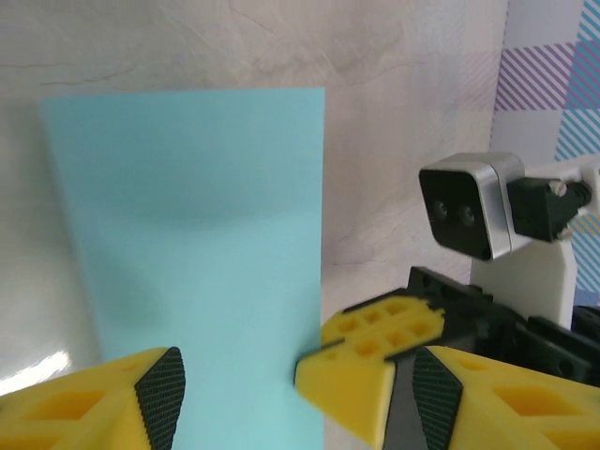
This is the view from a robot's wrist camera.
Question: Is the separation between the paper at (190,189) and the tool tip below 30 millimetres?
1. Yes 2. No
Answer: 2.

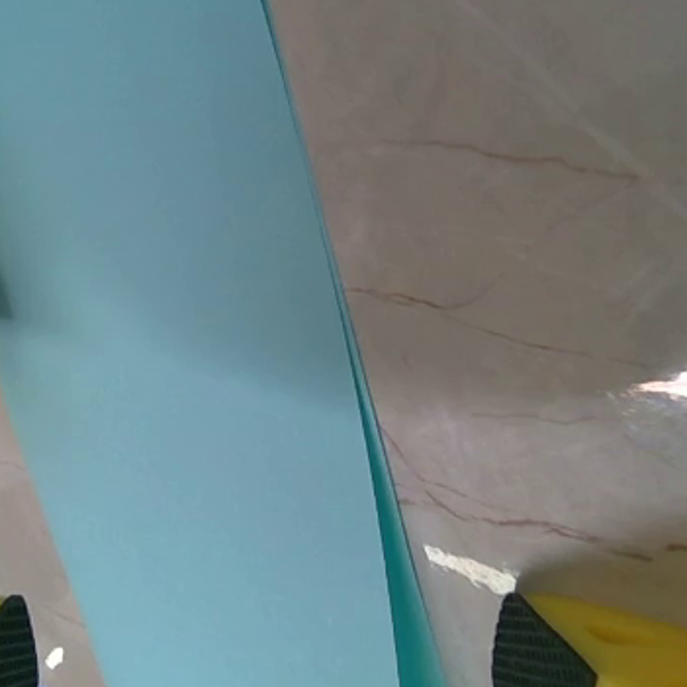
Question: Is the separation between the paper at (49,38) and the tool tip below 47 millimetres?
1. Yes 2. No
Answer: 2.

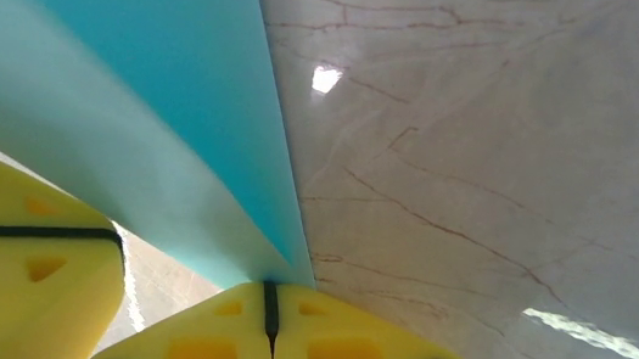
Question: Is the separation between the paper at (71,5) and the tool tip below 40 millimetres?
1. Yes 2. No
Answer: 2.

